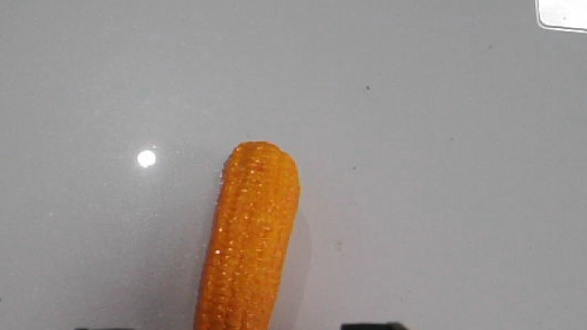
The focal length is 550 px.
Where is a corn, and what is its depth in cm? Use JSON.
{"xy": [257, 203], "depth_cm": 29.2}
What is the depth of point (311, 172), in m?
0.350
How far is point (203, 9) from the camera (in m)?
0.412
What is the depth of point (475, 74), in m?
0.378
